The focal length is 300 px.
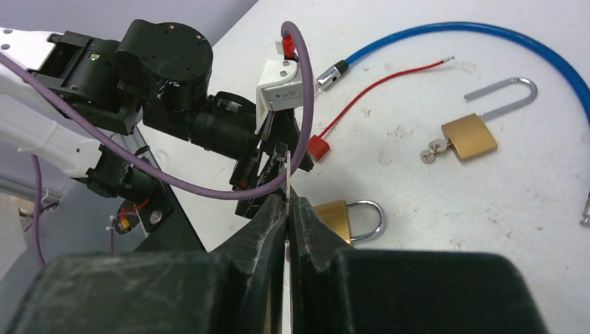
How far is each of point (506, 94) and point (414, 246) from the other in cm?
24.3

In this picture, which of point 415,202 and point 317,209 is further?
point 317,209

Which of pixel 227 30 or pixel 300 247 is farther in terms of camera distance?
pixel 227 30

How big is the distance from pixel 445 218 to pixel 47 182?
0.930 m

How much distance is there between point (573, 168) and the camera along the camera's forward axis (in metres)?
0.334

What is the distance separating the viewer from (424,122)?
441mm

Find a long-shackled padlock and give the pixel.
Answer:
(469,136)

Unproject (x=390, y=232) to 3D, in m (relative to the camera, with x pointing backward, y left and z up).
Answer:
(-0.391, -0.127, -0.085)

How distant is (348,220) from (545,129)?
0.267m

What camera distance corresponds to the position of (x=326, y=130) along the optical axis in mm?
504

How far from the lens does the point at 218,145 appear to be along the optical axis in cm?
31.1

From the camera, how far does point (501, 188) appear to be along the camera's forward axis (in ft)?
1.171

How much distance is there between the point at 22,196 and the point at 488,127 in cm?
101.5

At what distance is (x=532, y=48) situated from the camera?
0.413 meters

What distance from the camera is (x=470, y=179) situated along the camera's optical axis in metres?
0.377

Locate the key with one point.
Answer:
(288, 173)

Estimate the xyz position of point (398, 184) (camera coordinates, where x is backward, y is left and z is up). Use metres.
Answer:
(-0.416, -0.145, -0.024)

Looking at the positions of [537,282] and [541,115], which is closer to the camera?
[537,282]

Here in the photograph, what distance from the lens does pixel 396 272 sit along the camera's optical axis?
0.033 metres
